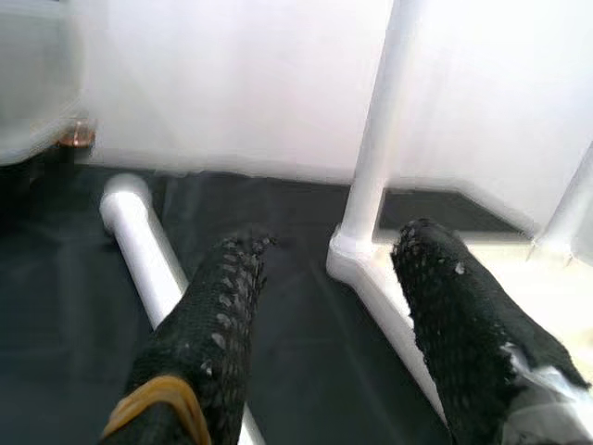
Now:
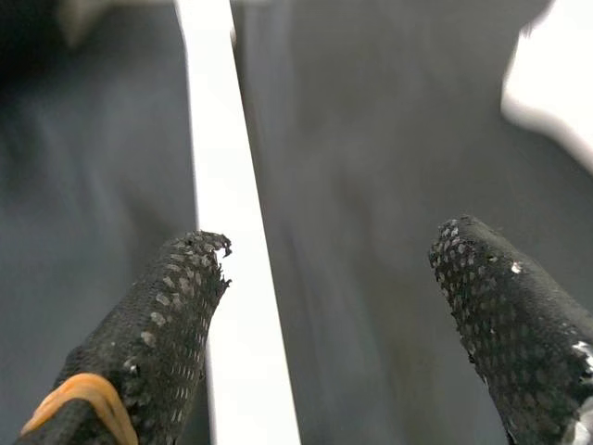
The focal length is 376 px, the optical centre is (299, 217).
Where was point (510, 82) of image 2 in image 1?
[333, 251]
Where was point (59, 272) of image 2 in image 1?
[41, 349]
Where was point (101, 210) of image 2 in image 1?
[70, 314]
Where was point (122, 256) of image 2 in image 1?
[84, 341]
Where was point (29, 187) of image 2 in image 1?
[18, 298]
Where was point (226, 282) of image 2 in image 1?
on the gripper
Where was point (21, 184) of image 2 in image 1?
[13, 295]
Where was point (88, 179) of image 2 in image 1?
[61, 294]
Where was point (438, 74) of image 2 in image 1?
[301, 242]
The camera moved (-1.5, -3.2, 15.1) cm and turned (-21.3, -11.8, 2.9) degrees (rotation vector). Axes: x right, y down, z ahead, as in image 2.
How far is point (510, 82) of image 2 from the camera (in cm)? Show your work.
Match in image 1: (333, 251)
Lens distortion: small
Corrected for the turn = (333, 251) rotated by (21.3, 11.8, -2.9) degrees = (416, 102)
Parallax in x = 416 − 510 = -94 px
Pixels from centre = 416 − 299 = 117 px
Depth = (focal length × move right − pixels from centre × move ahead) / parallax = (376 × (-1.5) − 117 × 15.1) / (-94) = (-564 − 1766.7) / (-94) = -2330.7 / (-94) = 24.8 cm
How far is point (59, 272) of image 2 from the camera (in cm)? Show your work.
Match in image 1: (41, 349)
Lens distortion: small
Corrected for the turn = (41, 349) rotated by (21.3, 11.8, -2.9) degrees = (155, 207)
Parallax in x = 155 − 59 = 96 px
Pixels from centre = 155 − 299 = -144 px
Depth = (focal length × move right − pixels from centre × move ahead) / parallax = (376 × (-1.5) − (-144) × 15.1) / 96 = (-564 − (-2174.4)) / 96 = 1610.4 / 96 = 16.8 cm
